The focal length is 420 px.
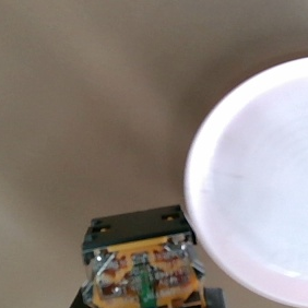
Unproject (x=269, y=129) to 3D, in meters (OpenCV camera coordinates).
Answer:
(0.076, -0.016, 0.275)

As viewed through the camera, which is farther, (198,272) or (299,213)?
(299,213)

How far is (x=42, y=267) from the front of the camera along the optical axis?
39.0 cm

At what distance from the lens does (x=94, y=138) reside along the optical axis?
32.2 cm

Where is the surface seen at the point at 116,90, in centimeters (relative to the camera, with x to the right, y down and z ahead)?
(-2.6, -4.5, 30.2)

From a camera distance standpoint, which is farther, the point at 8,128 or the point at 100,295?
the point at 8,128

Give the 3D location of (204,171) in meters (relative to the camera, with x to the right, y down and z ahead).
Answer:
(0.036, 0.013, 0.294)

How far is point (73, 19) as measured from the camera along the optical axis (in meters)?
0.292

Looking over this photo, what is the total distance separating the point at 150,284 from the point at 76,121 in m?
0.213

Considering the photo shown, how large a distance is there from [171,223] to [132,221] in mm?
14

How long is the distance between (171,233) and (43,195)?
244 mm

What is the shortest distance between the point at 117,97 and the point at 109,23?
51 millimetres

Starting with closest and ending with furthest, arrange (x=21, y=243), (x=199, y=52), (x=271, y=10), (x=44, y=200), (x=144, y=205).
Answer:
(x=271, y=10)
(x=199, y=52)
(x=144, y=205)
(x=44, y=200)
(x=21, y=243)

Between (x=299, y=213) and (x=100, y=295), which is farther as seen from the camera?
(x=299, y=213)

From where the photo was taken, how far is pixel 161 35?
0.913ft

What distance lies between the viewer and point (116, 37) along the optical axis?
288 mm

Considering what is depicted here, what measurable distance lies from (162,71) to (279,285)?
0.180m

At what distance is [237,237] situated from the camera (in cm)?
31.0

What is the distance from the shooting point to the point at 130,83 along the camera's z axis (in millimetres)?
297

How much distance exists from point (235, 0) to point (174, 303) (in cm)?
19.6

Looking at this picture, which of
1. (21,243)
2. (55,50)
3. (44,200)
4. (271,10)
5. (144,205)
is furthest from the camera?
(21,243)

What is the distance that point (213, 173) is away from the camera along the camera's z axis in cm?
29.5

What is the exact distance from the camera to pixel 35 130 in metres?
0.335
